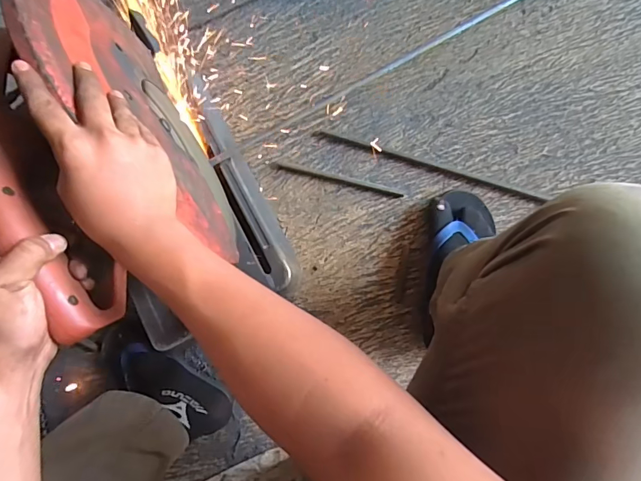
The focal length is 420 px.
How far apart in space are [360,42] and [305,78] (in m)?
0.115

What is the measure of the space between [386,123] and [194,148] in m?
0.320

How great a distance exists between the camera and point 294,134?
73.5 centimetres

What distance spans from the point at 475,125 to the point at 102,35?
54.6 centimetres

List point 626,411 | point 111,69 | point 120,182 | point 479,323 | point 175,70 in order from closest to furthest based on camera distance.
point 626,411 < point 479,323 < point 120,182 < point 111,69 < point 175,70

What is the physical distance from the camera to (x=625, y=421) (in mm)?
209

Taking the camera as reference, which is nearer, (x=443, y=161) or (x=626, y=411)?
(x=626, y=411)

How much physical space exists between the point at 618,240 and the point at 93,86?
1.206 ft

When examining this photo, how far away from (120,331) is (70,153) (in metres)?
0.477

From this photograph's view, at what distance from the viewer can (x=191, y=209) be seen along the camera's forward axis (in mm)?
420

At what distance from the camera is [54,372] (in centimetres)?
76.4

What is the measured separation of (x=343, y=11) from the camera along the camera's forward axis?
0.746 m

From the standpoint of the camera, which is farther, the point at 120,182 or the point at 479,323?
the point at 120,182

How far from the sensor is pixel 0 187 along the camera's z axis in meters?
0.320

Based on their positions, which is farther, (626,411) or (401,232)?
(401,232)

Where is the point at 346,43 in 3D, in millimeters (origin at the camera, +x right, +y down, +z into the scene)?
(47, -347, 735)

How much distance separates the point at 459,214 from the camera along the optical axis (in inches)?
25.66

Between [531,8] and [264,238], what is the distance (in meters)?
0.586

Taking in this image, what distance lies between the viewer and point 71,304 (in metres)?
0.325

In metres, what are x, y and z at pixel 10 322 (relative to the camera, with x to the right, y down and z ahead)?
(-0.216, 0.057, 0.292)

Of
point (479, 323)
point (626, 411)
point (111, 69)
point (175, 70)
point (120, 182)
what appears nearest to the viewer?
point (626, 411)

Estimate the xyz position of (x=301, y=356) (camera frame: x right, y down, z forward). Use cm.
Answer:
(-1.1, 7.1, 25.6)

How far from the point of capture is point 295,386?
0.251 meters
